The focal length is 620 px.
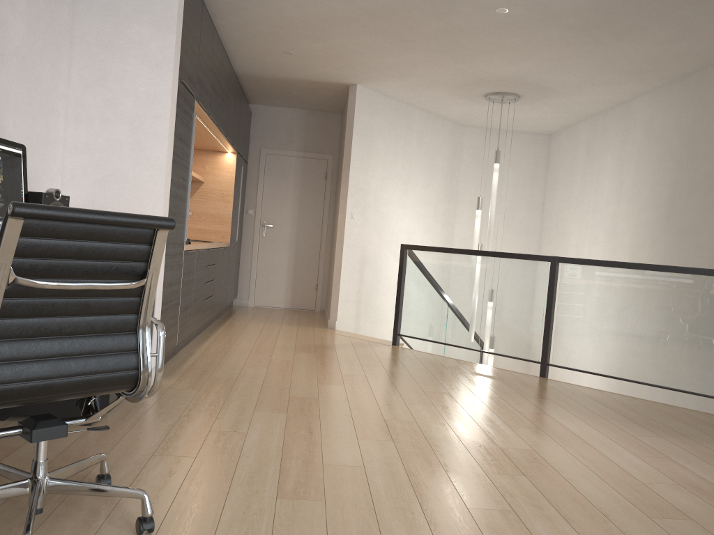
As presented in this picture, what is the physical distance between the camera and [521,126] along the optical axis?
817 cm

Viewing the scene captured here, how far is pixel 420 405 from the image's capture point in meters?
3.83

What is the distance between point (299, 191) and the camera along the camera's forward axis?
8.32 meters

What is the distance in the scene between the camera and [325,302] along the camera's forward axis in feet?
27.6

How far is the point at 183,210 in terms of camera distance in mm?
4326

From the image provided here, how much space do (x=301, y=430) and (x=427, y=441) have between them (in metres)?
0.64

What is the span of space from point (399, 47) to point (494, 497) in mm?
4076

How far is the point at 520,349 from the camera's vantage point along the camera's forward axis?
5.24 metres

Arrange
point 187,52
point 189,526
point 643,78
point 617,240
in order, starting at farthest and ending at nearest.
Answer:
point 617,240, point 643,78, point 187,52, point 189,526

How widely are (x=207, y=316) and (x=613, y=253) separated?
4.22 m

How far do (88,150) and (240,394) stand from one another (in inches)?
67.5

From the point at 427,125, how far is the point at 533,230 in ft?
7.12

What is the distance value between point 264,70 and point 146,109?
10.0 feet

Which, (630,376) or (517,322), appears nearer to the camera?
(630,376)

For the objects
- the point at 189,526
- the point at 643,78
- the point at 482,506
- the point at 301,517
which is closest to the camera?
the point at 189,526

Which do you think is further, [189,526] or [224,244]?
[224,244]

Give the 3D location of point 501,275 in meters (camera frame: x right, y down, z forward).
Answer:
(1.26, 0.07, 5.37)

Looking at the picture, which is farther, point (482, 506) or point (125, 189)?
point (125, 189)

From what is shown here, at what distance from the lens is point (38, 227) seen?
1601 millimetres

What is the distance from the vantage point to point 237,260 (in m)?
7.98

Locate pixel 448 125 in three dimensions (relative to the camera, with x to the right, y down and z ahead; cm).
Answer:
(121, -188, 818)

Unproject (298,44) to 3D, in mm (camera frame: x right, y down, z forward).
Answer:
(-521, -2000, 5533)

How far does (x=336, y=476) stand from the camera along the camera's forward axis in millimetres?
2548
